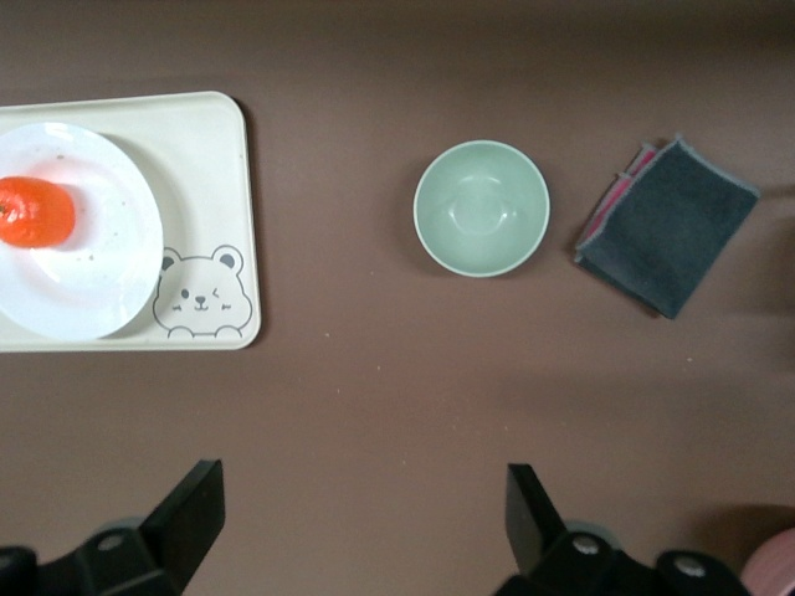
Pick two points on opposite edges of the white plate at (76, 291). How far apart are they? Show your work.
Actual span ~ 23.1 cm
Opposite edges: (81, 128), (81, 339)
Apparent span = 339 - 128 = 211 px
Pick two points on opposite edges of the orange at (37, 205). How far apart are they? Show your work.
Actual span ~ 6.8 cm
Opposite edges: (37, 179), (37, 246)
Apparent span = 246 - 179 = 67 px
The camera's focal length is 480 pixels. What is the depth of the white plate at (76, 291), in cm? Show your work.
Distance = focal length * actual span / apparent span = 480 * 23.1 / 211 = 52.5 cm
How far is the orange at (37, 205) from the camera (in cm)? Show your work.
Distance = focal length * actual span / apparent span = 480 * 6.8 / 67 = 48.7 cm
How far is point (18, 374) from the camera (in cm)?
56.6
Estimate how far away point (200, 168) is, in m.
0.505
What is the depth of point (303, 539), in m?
0.560
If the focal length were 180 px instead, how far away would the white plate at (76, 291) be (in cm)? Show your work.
Distance = focal length * actual span / apparent span = 180 * 23.1 / 211 = 19.7 cm
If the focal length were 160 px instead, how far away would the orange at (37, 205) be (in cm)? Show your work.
Distance = focal length * actual span / apparent span = 160 * 6.8 / 67 = 16.2 cm
